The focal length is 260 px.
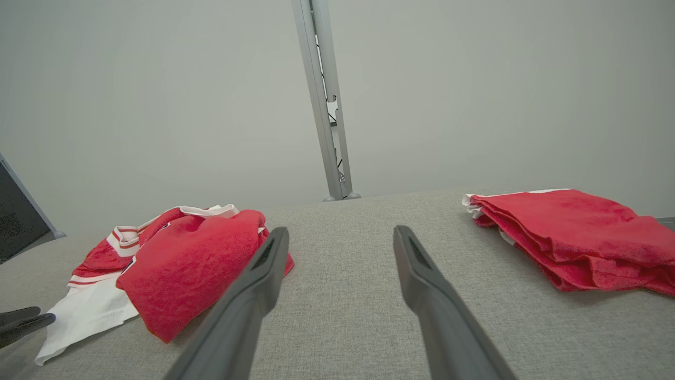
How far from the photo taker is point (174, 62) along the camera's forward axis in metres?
0.599

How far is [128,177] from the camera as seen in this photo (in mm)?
733

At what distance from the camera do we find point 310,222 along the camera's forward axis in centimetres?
37.6

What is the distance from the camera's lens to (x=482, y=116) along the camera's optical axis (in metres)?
0.615

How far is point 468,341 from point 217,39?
2.393ft

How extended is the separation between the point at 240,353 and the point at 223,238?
0.190 metres

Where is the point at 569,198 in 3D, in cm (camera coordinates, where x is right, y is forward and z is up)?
(26.5, 28.9, 1.4)

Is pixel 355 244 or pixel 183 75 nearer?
pixel 355 244

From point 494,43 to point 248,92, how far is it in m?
0.565

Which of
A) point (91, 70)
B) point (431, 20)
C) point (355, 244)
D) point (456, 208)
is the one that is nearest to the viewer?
point (355, 244)

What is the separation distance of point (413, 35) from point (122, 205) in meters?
0.926

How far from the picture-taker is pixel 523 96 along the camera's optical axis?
0.587m

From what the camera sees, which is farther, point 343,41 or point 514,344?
point 343,41

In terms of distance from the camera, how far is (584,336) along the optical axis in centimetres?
17.2

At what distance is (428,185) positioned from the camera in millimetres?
703

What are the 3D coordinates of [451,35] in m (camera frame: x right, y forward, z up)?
(0.247, 0.550, 0.377)

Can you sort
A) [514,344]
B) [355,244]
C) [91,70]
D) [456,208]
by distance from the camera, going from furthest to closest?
[91,70] > [456,208] > [355,244] > [514,344]

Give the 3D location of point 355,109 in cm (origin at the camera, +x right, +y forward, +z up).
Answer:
(4.3, 63.5, 24.7)

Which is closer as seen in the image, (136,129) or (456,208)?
(456,208)

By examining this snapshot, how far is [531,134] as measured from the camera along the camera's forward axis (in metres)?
0.622

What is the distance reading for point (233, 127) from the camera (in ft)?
2.167

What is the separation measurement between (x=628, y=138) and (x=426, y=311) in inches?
34.88

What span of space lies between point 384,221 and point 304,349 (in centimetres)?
19.4
